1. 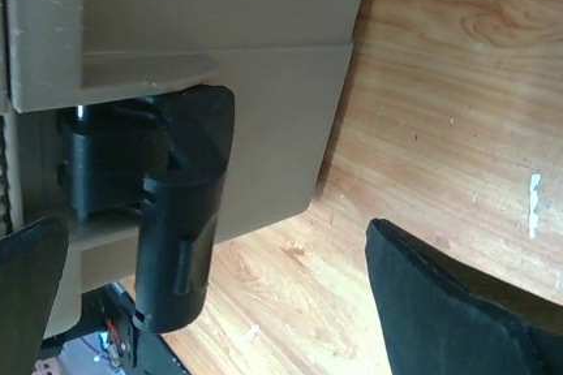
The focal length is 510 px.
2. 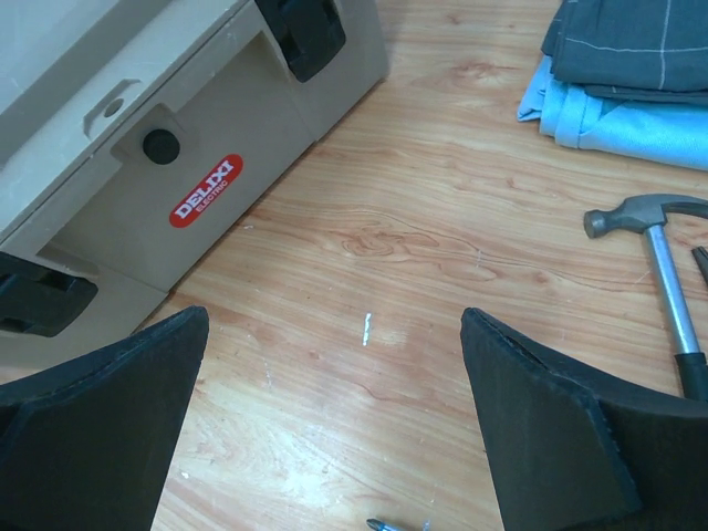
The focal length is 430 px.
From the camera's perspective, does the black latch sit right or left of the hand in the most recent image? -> left
